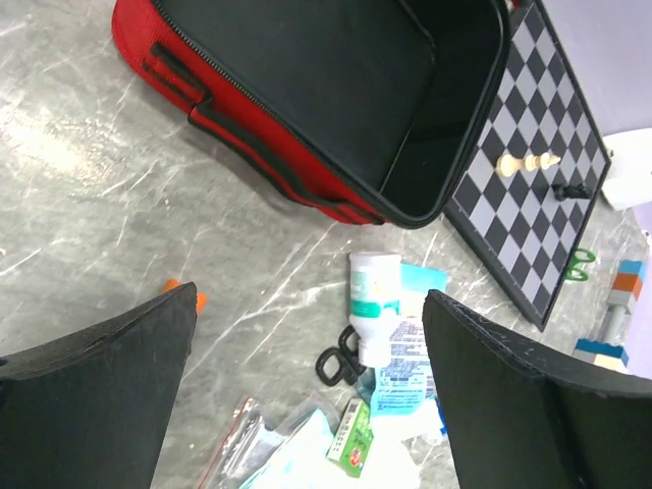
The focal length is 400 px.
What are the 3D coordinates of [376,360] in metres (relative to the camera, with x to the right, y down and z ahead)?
(0.045, 0.098, 0.347)

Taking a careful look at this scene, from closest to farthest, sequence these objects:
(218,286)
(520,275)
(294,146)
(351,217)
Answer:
(294,146) < (218,286) < (351,217) < (520,275)

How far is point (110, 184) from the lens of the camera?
0.257 meters

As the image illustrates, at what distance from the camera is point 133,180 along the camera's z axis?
26.4 cm

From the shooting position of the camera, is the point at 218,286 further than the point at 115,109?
Yes

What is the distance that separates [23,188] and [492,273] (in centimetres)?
46.6

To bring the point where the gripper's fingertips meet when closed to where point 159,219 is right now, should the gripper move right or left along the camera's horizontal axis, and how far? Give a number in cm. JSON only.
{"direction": "left", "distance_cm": 10.8}

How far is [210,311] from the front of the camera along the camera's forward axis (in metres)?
0.299

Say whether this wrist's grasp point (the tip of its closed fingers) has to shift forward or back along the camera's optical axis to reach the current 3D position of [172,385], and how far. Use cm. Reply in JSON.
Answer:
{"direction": "back", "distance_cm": 2.4}

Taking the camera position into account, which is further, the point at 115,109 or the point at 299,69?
the point at 299,69

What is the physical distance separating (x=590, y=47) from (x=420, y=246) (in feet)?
1.314

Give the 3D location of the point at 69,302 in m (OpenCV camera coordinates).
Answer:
(-0.160, 0.034, 0.248)

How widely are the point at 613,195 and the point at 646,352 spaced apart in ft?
1.129

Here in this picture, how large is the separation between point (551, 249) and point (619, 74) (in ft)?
0.896

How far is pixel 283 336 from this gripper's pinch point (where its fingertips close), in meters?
0.197

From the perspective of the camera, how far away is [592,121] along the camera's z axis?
58.9 cm

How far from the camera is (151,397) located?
11.0cm

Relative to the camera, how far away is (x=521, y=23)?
1.556 ft

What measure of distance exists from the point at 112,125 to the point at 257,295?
0.518 ft

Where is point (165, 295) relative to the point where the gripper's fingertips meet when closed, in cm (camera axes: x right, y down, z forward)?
(-4.5, -0.2, -2.2)

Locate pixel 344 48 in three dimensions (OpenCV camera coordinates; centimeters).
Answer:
(1.8, -17.4, 34.7)

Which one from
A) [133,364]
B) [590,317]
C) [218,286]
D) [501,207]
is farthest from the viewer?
[590,317]

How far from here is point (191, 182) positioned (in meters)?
0.285

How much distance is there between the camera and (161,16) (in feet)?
0.623

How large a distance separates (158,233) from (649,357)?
0.909m

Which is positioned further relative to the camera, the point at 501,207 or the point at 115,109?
the point at 501,207

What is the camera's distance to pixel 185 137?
282 mm
